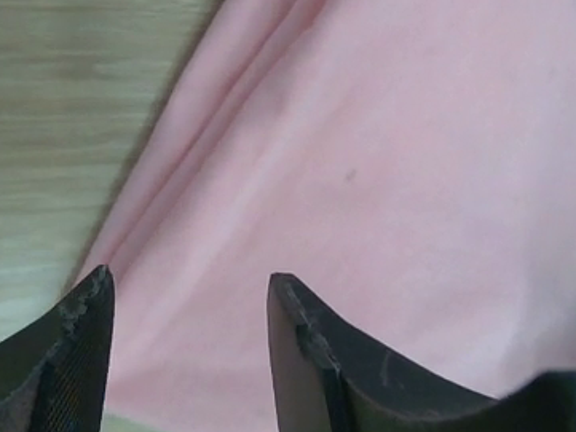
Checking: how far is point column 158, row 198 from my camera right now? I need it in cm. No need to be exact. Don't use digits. Twenty-two centimetres.
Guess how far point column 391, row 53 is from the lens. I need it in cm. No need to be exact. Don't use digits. Twenty-two centimetres.
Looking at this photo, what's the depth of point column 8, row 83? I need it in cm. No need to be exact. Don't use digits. Nineteen centimetres.
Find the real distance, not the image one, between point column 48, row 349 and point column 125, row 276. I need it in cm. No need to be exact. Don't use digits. Twelve centimetres.
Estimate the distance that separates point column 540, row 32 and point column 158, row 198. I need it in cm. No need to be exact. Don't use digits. Fifteen centimetres.
